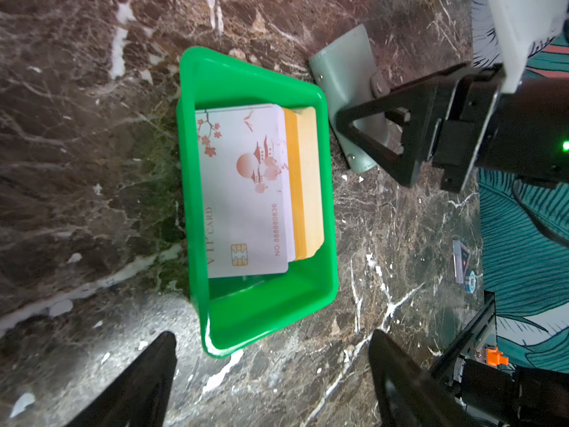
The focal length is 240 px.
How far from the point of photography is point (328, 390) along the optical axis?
22.2 centimetres

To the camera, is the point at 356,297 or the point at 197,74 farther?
the point at 356,297

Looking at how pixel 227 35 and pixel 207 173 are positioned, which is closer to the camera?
pixel 207 173

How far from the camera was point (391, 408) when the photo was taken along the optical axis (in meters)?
0.084

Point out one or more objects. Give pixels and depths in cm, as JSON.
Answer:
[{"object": "green tray", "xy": [268, 314], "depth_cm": 13.7}, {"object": "cards", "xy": [245, 185], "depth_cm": 13.2}]

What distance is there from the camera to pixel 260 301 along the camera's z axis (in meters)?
0.150

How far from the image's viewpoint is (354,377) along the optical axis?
0.248 metres

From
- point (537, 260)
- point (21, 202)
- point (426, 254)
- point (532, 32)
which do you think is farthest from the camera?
point (537, 260)

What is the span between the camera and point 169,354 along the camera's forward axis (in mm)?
90

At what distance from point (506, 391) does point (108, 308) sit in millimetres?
507

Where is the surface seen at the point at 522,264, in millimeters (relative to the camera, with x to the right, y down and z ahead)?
(541, 108, 586)

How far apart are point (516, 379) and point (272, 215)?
17.90 inches

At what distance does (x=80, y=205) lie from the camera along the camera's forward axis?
10.6 centimetres

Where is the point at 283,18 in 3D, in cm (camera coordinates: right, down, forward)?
(-0.1, -14.7, 18.8)

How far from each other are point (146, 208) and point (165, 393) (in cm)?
8.1

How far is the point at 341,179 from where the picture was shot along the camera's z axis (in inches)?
9.31

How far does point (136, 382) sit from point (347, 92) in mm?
229

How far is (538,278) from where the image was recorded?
0.570m
